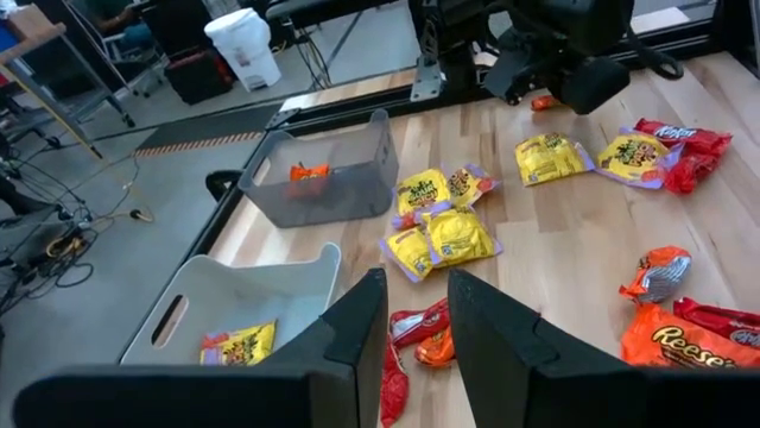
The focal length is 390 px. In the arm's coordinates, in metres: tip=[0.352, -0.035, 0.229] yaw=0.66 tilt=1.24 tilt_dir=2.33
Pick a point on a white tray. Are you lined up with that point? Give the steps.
White tray: pixel (257, 296)
Spot straight below the gripper: below the picture
Gap right in the picture: about -0.227 m
Gap up in the picture: about 0.212 m
Picture right, in the arm's axes = (cos(yaw), sin(yaw)) = (cos(0.66), sin(0.66)) = (0.790, 0.613)
Picture up, in the arm's axes = (-sin(yaw), cos(yaw)) = (-0.613, 0.790)
Move = gap right * picture right + gap up * picture up = -0.227 * (0.790, 0.613) + 0.212 * (-0.613, 0.790) = (-0.309, 0.028) m
Goal = tip + move = (0.352, -0.035) + (-0.309, 0.028) = (0.043, -0.007) m
Distance to move = sqrt((-0.309)^2 + 0.028^2) = 0.310 m
Lined up (within 0.02 m)? 0.310 >= 0.02, so no
